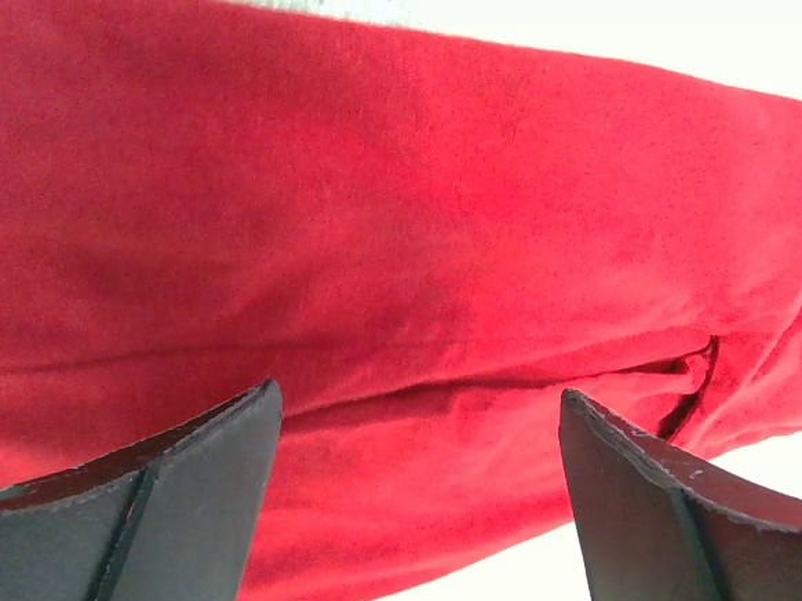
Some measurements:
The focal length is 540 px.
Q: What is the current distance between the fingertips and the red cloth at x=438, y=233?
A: 0.051 metres
